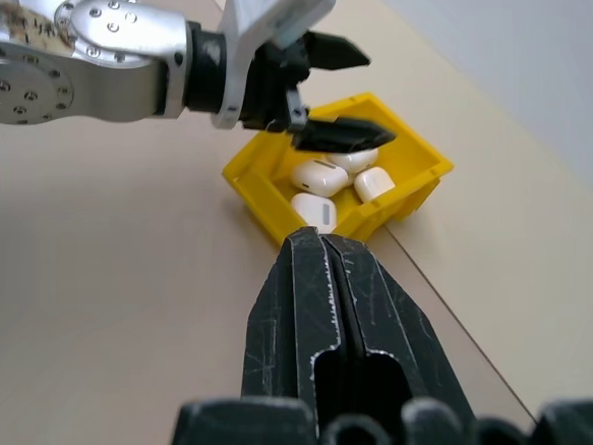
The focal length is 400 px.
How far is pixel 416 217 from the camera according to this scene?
42.4 cm

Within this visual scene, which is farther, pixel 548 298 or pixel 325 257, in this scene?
pixel 548 298

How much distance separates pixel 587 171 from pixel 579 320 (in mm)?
249

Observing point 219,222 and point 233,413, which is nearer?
point 233,413

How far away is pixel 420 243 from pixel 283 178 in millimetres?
152

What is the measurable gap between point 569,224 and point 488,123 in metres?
0.197

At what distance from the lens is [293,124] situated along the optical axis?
0.806 ft

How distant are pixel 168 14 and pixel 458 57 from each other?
0.566 meters

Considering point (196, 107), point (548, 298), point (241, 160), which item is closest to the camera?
point (196, 107)

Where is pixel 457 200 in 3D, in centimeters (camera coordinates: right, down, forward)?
(18.8, -2.6, 47.2)

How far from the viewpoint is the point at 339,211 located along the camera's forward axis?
0.380 m

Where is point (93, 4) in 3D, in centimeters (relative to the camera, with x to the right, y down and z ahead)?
(-10.7, -11.4, 20.6)

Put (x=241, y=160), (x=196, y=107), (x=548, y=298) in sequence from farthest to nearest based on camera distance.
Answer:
(x=548, y=298), (x=241, y=160), (x=196, y=107)

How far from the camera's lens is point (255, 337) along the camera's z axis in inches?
2.47

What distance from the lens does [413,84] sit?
62.3cm

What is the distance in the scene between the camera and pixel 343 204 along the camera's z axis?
386 mm

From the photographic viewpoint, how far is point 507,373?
0.339 meters

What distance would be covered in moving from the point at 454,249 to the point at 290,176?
18.6 cm

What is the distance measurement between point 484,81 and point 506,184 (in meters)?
0.200

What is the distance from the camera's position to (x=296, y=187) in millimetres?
382

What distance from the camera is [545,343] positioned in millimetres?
376

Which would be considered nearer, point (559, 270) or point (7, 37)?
point (7, 37)

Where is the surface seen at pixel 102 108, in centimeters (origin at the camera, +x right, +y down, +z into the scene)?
(-11.0, -6.5, 22.4)
